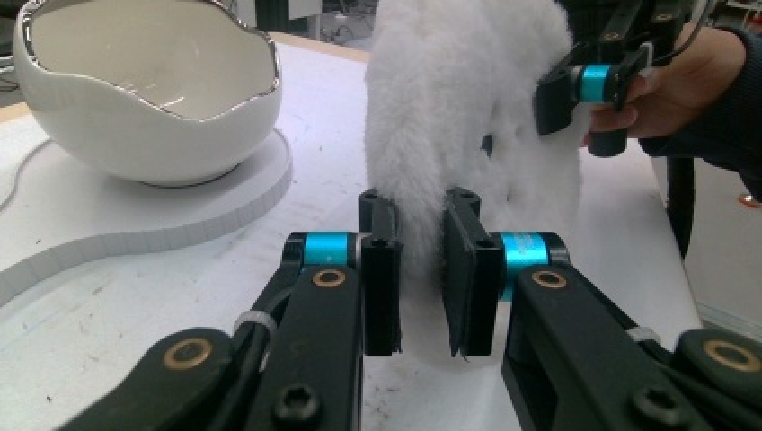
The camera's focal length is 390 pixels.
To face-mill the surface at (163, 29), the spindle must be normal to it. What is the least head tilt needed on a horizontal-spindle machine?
About 22°
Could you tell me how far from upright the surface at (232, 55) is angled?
About 17°
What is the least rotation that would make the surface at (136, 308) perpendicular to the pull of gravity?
About 0°
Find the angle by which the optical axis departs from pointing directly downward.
About 55°
